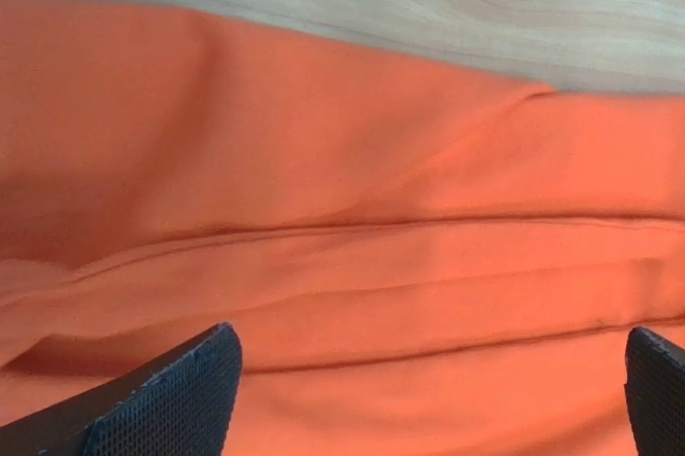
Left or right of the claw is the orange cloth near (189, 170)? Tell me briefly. For the orange cloth, it's left.
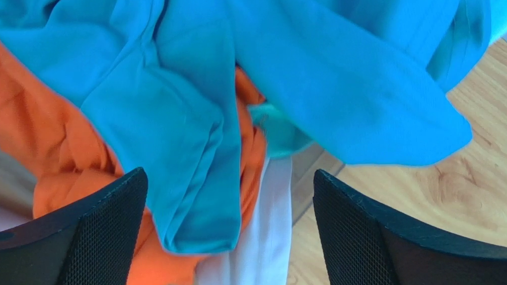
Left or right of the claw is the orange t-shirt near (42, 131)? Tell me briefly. For the orange t-shirt, it's left.
